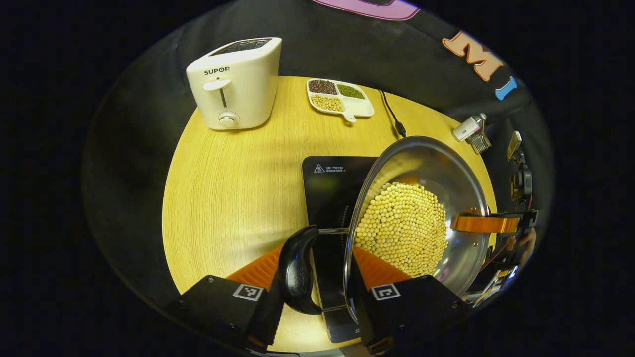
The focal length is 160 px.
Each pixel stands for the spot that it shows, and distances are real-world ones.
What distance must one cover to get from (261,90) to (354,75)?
34.7 centimetres

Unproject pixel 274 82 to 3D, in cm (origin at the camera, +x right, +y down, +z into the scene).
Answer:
(-8.2, -21.1, 23.6)

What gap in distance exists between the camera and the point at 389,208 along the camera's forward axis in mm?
180

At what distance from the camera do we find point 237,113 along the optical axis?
20.3 centimetres

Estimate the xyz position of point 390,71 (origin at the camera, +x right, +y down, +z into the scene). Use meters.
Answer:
(0.223, -0.384, 0.336)

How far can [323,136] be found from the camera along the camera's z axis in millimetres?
282

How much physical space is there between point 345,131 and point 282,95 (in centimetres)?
17.4

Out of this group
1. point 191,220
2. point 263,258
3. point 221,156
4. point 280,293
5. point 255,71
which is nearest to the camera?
point 280,293

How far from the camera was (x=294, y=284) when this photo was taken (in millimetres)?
82

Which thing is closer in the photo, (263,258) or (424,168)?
(263,258)

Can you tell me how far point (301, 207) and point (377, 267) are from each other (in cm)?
14.6

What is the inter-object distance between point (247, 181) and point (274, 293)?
0.184m

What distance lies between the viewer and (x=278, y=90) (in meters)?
0.312

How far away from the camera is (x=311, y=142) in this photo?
0.884ft

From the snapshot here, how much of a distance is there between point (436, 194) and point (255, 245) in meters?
0.282

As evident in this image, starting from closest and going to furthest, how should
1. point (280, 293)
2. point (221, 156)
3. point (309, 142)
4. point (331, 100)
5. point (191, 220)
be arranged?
point (280, 293)
point (191, 220)
point (221, 156)
point (309, 142)
point (331, 100)

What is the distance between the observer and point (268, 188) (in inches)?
8.66

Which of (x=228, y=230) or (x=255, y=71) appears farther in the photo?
(x=228, y=230)

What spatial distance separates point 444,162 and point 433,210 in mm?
87

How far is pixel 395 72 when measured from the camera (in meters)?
0.339

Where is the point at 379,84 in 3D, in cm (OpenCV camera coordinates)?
(19.9, -36.0, 40.0)

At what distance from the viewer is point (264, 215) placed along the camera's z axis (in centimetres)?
20.3

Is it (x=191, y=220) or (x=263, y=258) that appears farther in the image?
(x=191, y=220)
